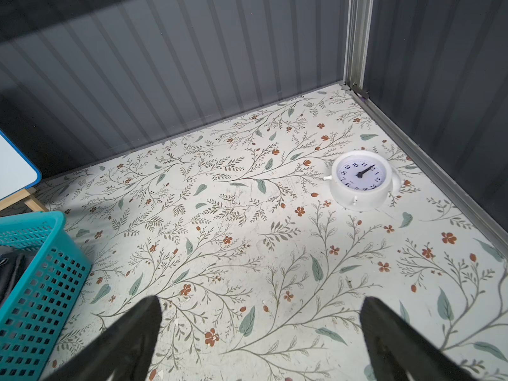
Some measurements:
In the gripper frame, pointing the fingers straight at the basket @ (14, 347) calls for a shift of 30.6 cm to the left and 19.4 cm down.
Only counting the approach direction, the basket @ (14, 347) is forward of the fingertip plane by 8.7 cm.
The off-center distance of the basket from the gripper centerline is 30.6 cm to the left.
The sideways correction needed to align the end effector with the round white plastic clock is 15.4 cm to the right.
